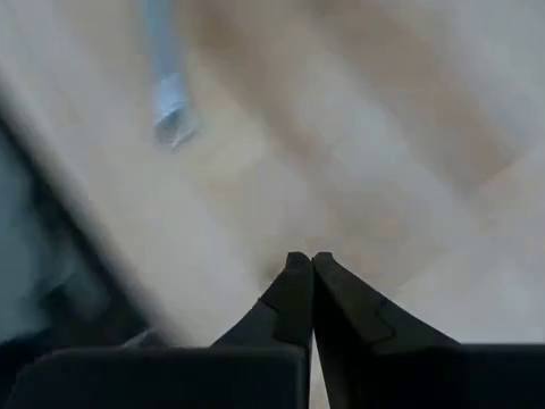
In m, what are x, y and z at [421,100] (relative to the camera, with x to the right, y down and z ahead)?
(0.062, -0.043, 0.151)

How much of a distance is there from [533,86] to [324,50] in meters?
0.085

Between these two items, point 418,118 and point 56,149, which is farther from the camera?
point 56,149

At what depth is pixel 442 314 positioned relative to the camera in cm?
14.8

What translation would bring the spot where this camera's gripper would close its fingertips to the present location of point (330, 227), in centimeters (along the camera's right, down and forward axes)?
(1.4, -0.9, 5.0)

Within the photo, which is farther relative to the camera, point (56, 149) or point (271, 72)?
point (56, 149)

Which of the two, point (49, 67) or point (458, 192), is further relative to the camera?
point (49, 67)

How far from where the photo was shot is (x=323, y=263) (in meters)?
0.096

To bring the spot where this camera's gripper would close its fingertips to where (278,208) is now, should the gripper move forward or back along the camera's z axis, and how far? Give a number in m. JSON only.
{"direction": "forward", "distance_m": 0.056}

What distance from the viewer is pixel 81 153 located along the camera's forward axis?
18.8 centimetres

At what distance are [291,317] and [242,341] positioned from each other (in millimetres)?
11

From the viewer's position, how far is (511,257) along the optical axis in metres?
0.143

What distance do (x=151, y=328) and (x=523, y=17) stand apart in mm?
207

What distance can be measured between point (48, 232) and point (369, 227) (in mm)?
163

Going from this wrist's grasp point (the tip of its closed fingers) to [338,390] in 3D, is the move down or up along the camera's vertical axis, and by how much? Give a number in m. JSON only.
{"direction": "down", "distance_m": 0.020}

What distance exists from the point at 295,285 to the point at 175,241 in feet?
0.355

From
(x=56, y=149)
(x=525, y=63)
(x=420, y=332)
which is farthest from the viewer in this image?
(x=56, y=149)

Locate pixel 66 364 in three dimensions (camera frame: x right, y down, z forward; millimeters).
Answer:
(-20, 15, 35)

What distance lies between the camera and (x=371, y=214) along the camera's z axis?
6.12 inches

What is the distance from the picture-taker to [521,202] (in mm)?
142

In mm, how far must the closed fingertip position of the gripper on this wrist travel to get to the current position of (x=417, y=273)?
65

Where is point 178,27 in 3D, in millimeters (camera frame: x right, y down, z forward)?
(-45, -85, 177)

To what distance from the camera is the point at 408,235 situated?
0.499 ft

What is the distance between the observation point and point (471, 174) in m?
0.147

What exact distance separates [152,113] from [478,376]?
6.91 inches

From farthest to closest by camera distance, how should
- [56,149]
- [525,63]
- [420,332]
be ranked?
[56,149], [525,63], [420,332]

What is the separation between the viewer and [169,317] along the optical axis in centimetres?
17.6
